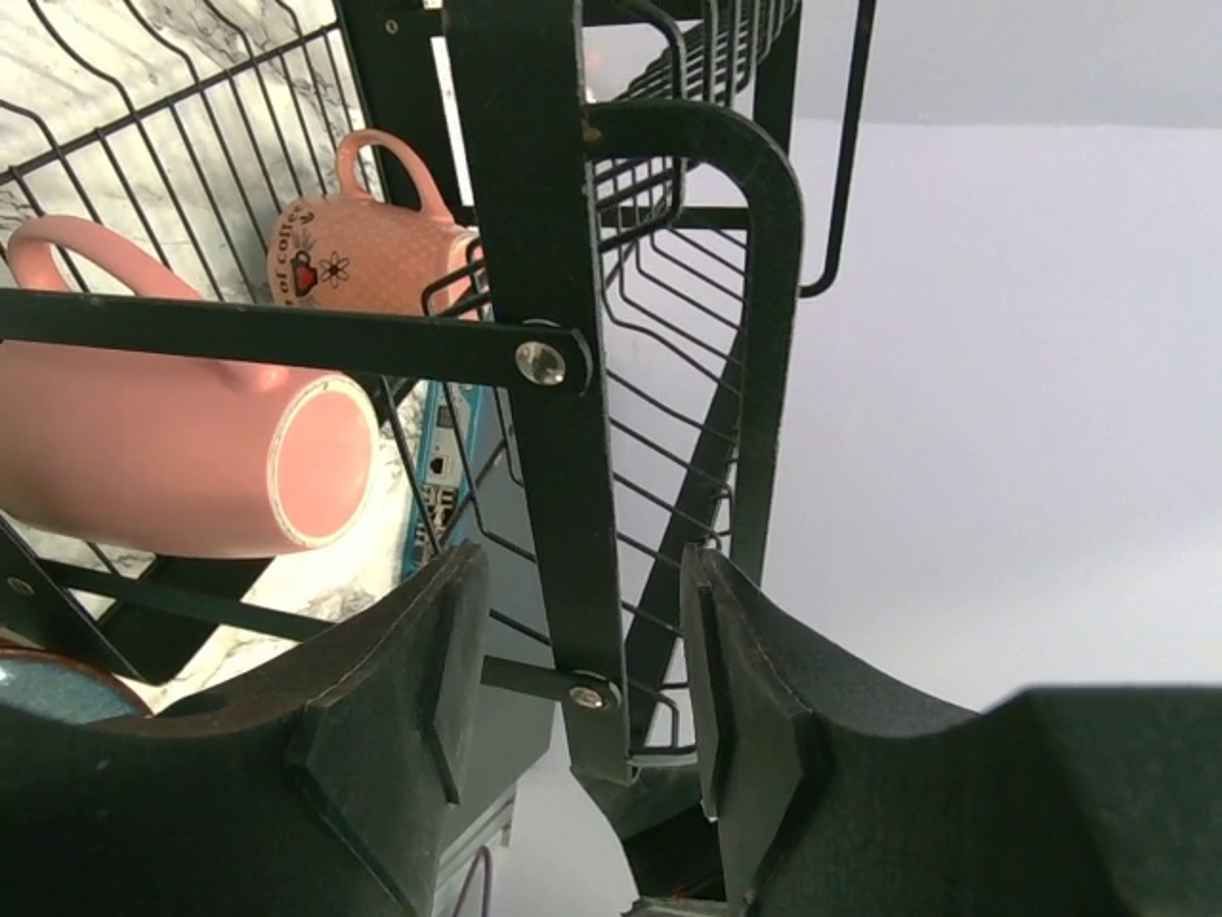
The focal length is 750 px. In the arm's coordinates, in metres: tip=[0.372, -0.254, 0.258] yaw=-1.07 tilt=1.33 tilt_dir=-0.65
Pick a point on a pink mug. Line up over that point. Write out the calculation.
Pink mug: pixel (184, 457)
Going straight down, the gripper lands at: (583, 562)
Gap right in the image ~ 0.041 m, ignoring height (the point only appears left of the landing spot because of the viewpoint)
Gap up in the image ~ -0.013 m, ignoring height (the point only appears above the landing spot because of the viewpoint)
Image right, in the arm's axes = (cos(yaw), sin(yaw)) = (cos(-1.07), sin(-1.07)) = (0.480, -0.877)
Image up, in the arm's axes = (-sin(yaw), cos(yaw)) = (0.877, 0.480)
Move = gap right * image right + gap up * image up = 0.041 * (0.480, -0.877) + (-0.013) * (0.877, 0.480) = (0.008, -0.042) m
Goal = tip + move = (0.372, -0.254) + (0.008, -0.042) = (0.380, -0.296) m
Distance to move = sqrt(0.008**2 + (-0.042)**2) = 0.043 m
Lined up before the move (within 0.02 m)? 0.043 >= 0.02, so no
